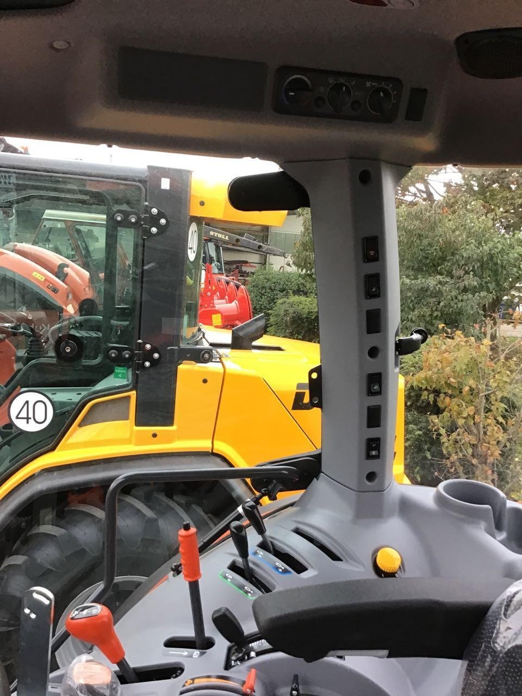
How long is the joystick lever @ (193,579) in reality?
196 millimeters.
Teleop here, how wide is the orange control lever @ (96,630) so I can set the jaws?
51 millimeters.
Which would the camera see as farther away: the orange control lever @ (96,630) or the black control lever @ (241,546)?
The black control lever.
Could you estimate how far the joystick lever @ (193,579) is from the camera?
1144 millimeters.
